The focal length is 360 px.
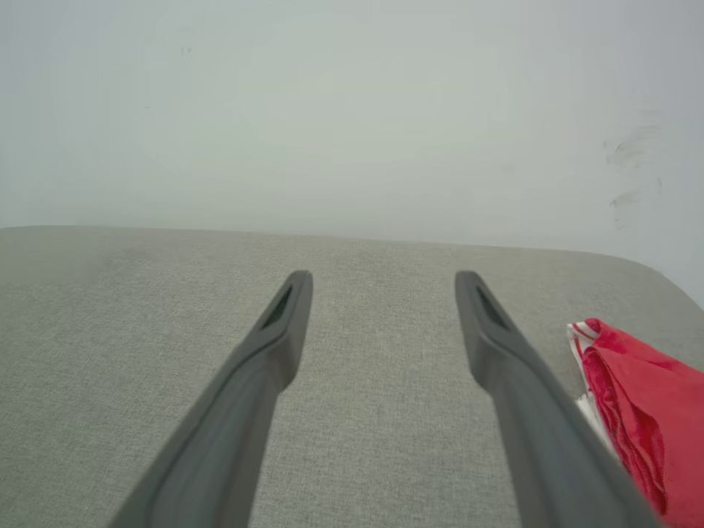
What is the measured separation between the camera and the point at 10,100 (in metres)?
0.72

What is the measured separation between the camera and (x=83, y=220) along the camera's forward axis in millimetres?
844

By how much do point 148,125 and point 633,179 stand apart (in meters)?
0.89

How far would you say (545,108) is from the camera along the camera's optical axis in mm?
548

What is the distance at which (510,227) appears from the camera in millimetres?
657

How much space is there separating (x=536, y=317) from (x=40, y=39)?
36.65 inches

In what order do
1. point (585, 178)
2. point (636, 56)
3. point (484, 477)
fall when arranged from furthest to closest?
point (585, 178)
point (636, 56)
point (484, 477)

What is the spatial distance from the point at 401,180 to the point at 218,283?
1.249 feet

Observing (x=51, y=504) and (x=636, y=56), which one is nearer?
(x=51, y=504)

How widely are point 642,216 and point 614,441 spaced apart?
55.7cm

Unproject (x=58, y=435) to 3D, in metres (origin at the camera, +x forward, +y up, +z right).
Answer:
(0.261, -0.123, -0.210)

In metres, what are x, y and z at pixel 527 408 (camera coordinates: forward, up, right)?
(0.065, -0.027, 0.033)

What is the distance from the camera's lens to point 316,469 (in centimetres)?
23.2

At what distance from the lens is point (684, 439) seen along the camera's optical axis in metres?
0.20

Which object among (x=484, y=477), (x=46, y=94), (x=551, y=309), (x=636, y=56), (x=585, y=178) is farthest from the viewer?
(x=46, y=94)

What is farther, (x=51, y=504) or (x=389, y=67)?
(x=389, y=67)

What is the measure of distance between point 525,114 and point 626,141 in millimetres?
175

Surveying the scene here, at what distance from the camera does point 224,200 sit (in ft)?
2.43

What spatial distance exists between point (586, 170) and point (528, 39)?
9.31 inches

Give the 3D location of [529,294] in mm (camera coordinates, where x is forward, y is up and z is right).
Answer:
(383, -33, 197)

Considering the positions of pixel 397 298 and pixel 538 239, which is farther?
pixel 538 239

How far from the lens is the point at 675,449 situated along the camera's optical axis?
0.19 meters

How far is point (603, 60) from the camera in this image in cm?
50.3
